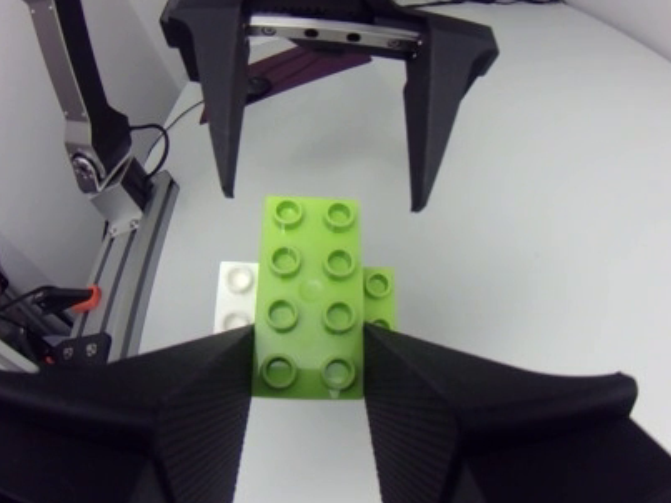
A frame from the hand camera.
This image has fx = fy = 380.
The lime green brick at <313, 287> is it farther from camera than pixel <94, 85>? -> No
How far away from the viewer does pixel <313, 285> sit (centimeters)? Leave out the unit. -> 11.7
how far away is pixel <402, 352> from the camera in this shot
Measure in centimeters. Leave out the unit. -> 7.6
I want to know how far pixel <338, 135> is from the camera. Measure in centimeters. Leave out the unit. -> 49.2
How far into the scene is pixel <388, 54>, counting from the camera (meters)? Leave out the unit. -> 0.168
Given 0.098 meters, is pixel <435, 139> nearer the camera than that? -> No
